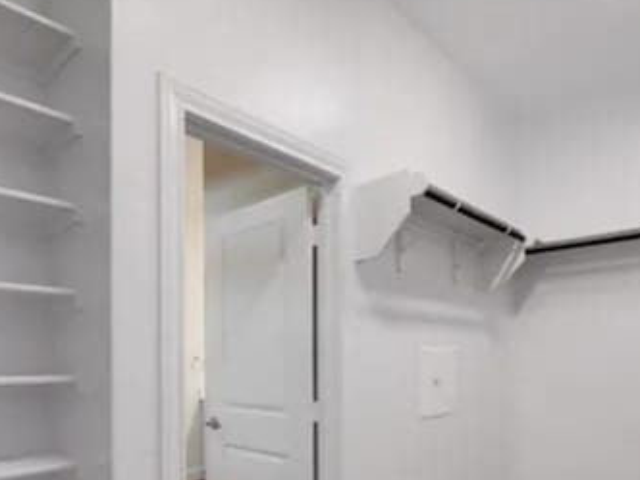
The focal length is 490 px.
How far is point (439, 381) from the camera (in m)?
2.61
